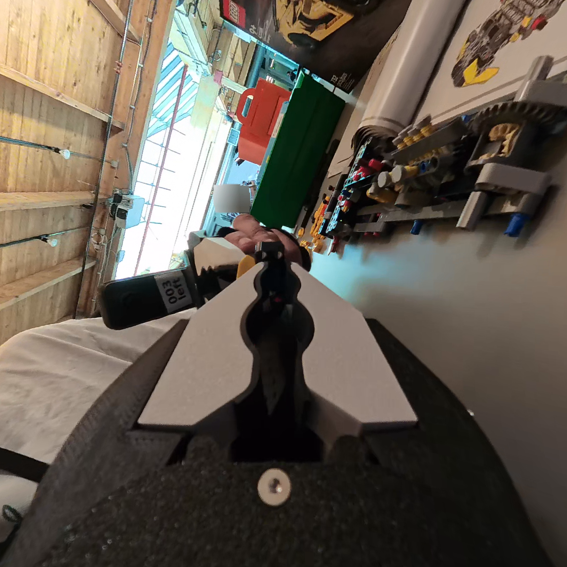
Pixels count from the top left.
Please tell me the depth of point (234, 445) as seen from the camera.
1) 4.1 inches
2) 8.5 inches
2) 8.5 inches
I'm wondering how far point (392, 554) is from the main lego assembly at (452, 173).
1) 25.6 inches
2) 6.2 inches
3) 3.1 inches
4) 12.6 inches
2) 6.2 inches
The main lego assembly at (452, 173) — depth?
1) 12.4 inches
2) 5.7 inches
2) 5.7 inches
Is point (392, 554) at less than 3 inches from the camera?
1) Yes
2) No
1) Yes
